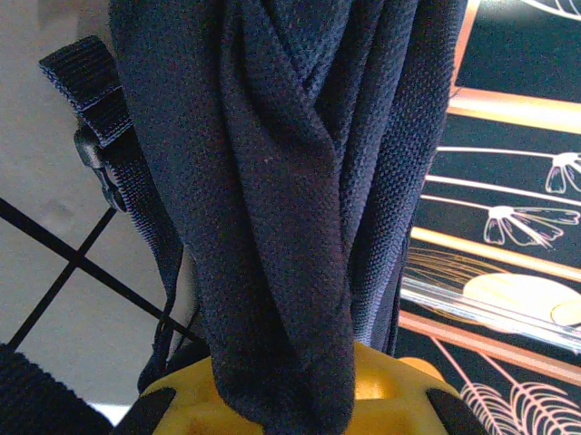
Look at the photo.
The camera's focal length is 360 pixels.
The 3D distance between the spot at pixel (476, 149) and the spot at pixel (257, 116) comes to 54.7 cm.
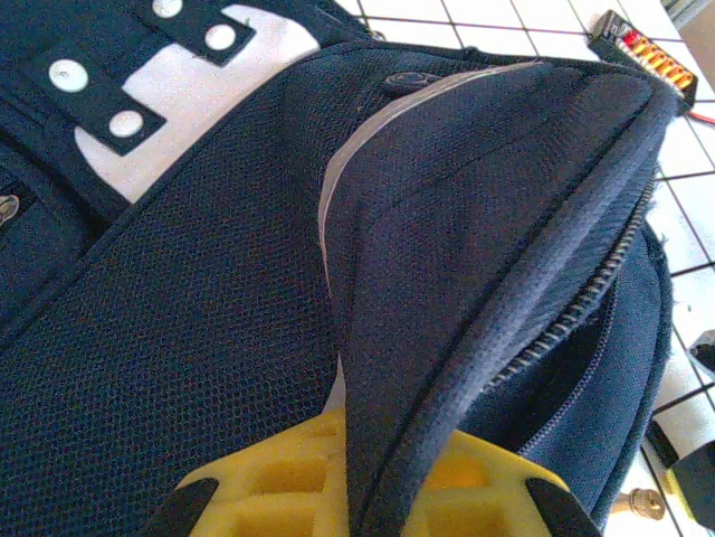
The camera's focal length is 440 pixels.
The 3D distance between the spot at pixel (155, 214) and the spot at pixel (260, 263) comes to 5.0 cm.
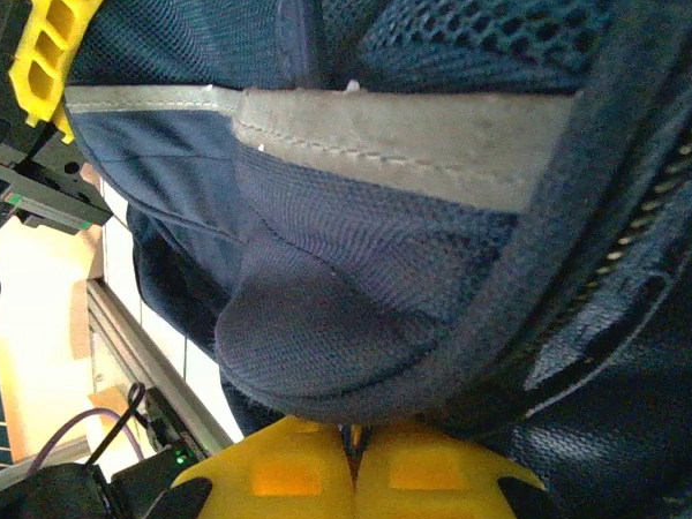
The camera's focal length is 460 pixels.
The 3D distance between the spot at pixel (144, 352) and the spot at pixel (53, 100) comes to 38.0 cm.
